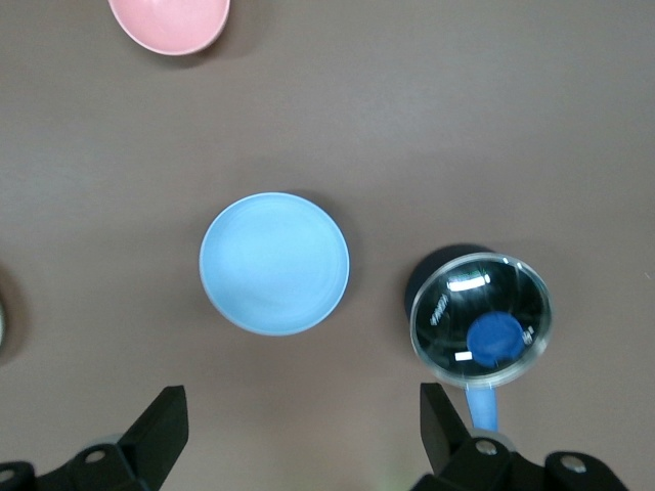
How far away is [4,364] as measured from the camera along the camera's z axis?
1.940 feet

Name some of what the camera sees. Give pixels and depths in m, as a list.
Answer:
- light blue plate (275, 263): 0.549 m

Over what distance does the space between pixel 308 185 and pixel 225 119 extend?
0.446 ft

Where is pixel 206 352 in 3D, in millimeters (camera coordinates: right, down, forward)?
(-183, 156, 583)

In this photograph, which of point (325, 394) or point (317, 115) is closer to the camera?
point (317, 115)

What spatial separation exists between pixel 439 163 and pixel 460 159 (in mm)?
27

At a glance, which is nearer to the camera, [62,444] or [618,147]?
[618,147]

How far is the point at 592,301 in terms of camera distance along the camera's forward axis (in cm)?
55.2

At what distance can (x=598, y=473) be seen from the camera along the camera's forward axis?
9.2cm

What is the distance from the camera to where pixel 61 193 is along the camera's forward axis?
1.752 ft

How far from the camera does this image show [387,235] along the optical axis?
0.54 metres

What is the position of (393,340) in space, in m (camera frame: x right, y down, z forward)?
(0.092, 0.135, 0.574)

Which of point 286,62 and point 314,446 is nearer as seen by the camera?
point 286,62

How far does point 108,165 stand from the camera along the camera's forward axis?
0.53m

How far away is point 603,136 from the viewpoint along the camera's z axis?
50.0 cm

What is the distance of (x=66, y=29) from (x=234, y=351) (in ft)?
1.55

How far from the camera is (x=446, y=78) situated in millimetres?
490

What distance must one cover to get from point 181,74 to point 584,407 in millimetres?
740
